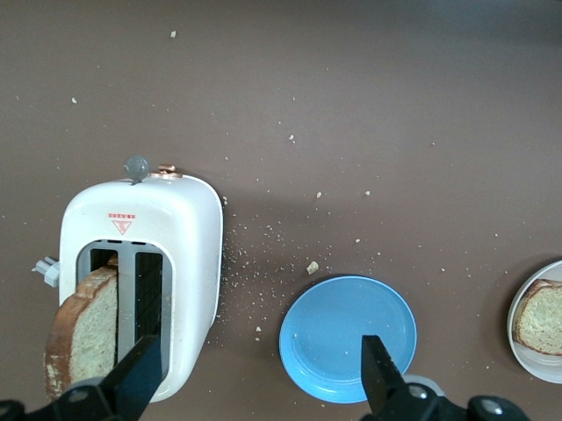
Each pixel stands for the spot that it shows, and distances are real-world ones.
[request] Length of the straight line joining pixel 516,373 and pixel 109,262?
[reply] around 61.0 cm
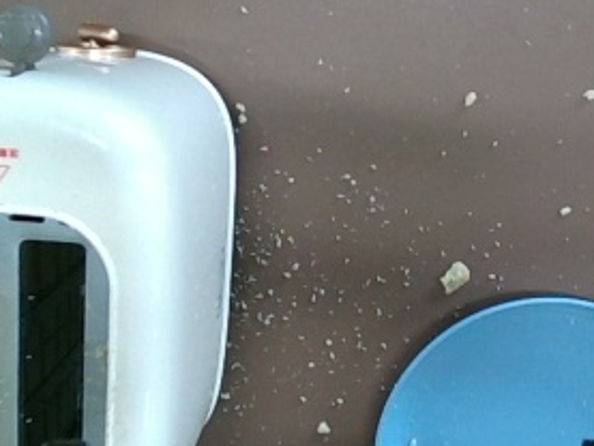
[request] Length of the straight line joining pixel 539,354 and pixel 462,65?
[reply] around 17.7 cm
